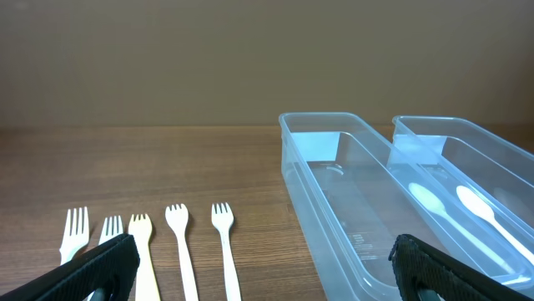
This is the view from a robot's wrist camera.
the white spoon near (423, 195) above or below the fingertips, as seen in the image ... Above.
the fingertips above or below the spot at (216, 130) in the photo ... Below.
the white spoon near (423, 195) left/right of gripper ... Right.
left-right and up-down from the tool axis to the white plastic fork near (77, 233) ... Left: 23.1 cm; down: 16.1 cm.
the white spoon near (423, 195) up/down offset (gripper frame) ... Down: 12.0 cm.
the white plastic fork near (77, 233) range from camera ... 32.6 cm.
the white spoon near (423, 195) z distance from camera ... 32.7 cm.
